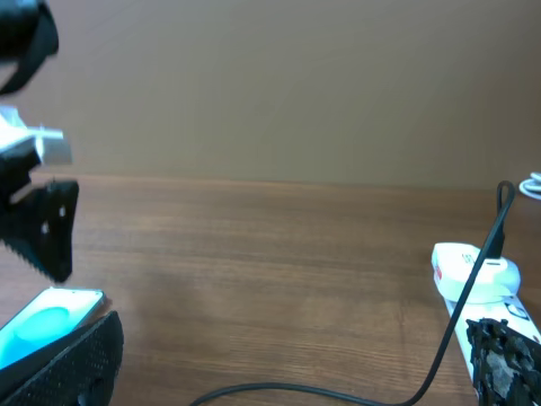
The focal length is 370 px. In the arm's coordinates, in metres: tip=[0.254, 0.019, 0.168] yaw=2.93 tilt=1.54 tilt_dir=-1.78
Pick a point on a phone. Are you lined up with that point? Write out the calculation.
Phone: pixel (58, 310)
Spot straight below the gripper: below the picture
Gap right in the picture ≈ -0.226 m
Gap up in the picture ≈ 0.189 m
Picture right, in the arm's axes = (cos(yaw), sin(yaw)) = (cos(2.93), sin(2.93)) = (-0.978, 0.210)
Picture up, in the arm's axes = (-sin(yaw), cos(yaw)) = (-0.210, -0.978)
Move = gap right × picture right + gap up × picture up = -0.226 × (-0.978, 0.210) + 0.189 × (-0.210, -0.978) = (0.181, -0.232) m
Goal = tip + move = (0.254, 0.019) + (0.181, -0.232) = (0.435, -0.213) m
Distance to move = √(0.181² + (-0.232)²) = 0.294 m
Lined up (within 0.02 m)? 0.294 ≥ 0.02, so no
